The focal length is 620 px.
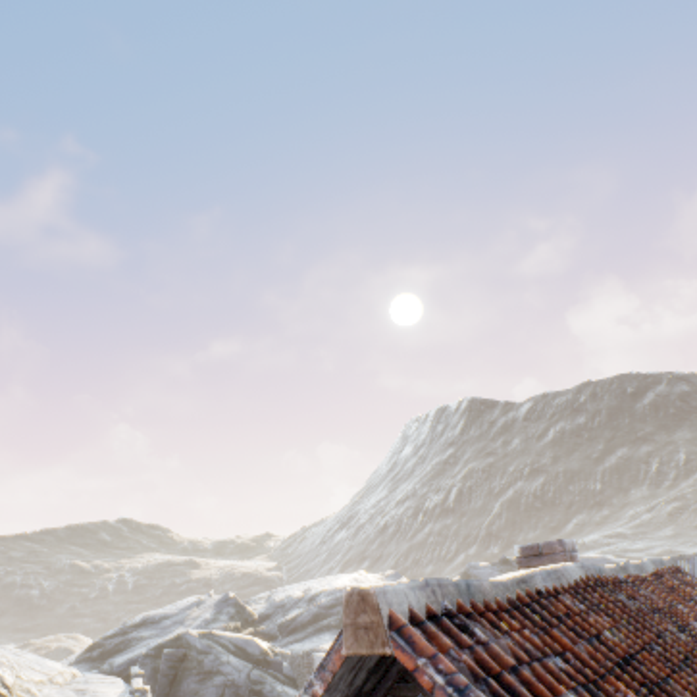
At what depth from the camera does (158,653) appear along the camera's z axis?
102ft

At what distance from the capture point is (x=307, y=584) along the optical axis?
1832 inches

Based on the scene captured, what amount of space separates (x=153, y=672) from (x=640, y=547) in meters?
67.9

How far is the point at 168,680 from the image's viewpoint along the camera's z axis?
96.2 feet

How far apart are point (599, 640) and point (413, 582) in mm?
1839

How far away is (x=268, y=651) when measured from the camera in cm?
3224

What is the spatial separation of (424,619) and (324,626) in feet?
130

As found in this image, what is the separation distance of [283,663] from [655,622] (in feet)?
103

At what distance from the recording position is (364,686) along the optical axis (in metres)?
3.32

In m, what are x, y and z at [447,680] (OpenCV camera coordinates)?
(0.44, 1.53, 2.65)

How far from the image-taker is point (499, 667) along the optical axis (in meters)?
3.07

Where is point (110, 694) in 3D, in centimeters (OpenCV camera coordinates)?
(-1120, 1643, 2554)

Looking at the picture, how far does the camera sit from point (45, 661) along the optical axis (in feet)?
104

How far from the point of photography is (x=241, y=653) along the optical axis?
3103 cm

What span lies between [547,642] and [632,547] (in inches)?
3411

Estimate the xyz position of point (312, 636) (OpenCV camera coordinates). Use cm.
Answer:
(-243, 1919, 3773)

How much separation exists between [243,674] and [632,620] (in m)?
29.1

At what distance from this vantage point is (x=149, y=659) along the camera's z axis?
102 feet
